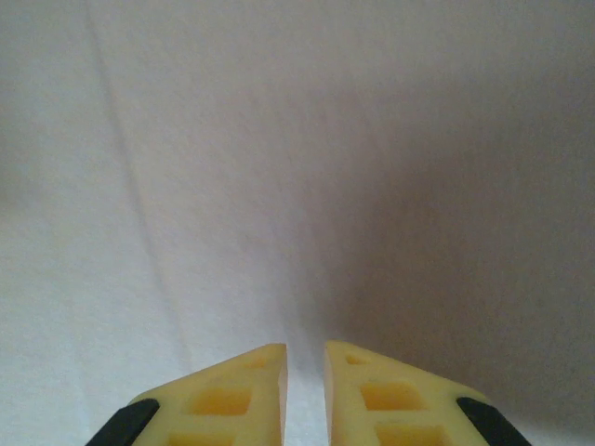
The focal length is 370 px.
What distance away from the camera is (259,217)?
0.421 ft

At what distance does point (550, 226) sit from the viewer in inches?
4.02

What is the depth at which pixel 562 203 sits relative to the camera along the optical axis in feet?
0.332

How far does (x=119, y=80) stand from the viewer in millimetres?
149

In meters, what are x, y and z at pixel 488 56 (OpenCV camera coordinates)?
(0.057, -0.051, 0.108)

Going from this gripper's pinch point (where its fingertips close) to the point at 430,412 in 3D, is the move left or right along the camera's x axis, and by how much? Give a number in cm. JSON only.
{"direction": "right", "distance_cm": 2.0}

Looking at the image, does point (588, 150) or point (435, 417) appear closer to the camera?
point (435, 417)

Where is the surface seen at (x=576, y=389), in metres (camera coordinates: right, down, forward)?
(0.076, 0.044, 0.099)

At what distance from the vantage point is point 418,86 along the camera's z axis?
0.114 m

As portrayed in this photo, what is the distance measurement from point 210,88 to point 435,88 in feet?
0.259

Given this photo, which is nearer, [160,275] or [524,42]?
[524,42]

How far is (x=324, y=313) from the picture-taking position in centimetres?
12.0

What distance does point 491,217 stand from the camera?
0.350ft

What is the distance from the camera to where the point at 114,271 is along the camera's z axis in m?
0.146

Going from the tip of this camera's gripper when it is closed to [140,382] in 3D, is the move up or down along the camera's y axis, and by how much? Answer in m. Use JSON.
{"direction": "down", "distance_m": 0.026}

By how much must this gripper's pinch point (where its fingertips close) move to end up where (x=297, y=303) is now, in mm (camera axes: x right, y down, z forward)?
(-2, -9, 30)

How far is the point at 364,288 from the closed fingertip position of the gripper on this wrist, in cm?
3.4

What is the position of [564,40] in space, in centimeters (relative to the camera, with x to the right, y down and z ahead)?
(7.5, -5.2, 10.2)

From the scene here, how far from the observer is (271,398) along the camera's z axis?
0.065 metres

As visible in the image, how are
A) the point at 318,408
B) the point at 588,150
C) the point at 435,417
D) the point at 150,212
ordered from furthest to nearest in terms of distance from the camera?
the point at 150,212, the point at 318,408, the point at 588,150, the point at 435,417

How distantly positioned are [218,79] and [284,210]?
0.182 ft

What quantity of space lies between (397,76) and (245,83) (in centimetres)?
5.3

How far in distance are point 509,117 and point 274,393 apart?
9.9 cm

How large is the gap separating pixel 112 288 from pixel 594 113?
17.2cm

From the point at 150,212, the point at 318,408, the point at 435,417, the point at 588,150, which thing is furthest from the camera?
the point at 150,212

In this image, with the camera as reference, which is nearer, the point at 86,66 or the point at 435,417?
the point at 435,417

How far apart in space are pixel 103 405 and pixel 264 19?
0.529ft
